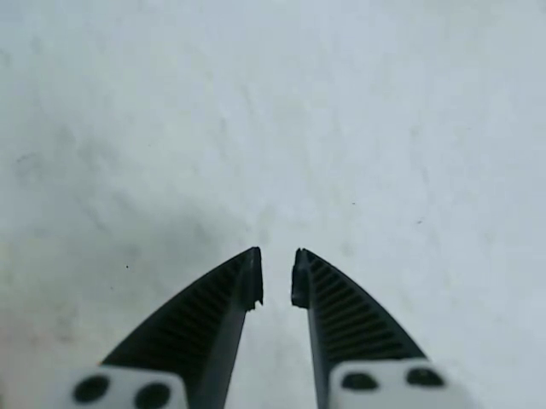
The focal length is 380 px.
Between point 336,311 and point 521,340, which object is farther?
point 521,340

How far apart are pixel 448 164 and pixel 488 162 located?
0.020 metres

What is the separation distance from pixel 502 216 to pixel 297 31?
138mm

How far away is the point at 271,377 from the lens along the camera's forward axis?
0.196 metres

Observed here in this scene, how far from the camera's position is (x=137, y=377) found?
0.244 feet

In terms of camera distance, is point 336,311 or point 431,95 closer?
point 336,311

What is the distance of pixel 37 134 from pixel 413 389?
21.1 centimetres

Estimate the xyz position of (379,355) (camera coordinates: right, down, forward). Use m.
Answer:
(0.022, 0.033, 0.085)

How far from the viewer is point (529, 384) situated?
190mm

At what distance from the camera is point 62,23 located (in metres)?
0.200

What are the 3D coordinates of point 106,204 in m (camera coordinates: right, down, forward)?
(-0.090, 0.000, 0.199)

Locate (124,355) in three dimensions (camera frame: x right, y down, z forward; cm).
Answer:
(-3.4, 3.3, 8.3)

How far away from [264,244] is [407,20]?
0.133 metres

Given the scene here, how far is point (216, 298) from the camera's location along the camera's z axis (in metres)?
0.105

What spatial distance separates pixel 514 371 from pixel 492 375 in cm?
1.1

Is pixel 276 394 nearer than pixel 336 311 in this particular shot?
No

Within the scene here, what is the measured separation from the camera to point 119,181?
19.9cm

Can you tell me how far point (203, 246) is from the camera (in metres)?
0.197

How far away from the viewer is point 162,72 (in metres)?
0.198

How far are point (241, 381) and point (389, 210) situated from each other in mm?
115

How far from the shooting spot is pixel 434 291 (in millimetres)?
192
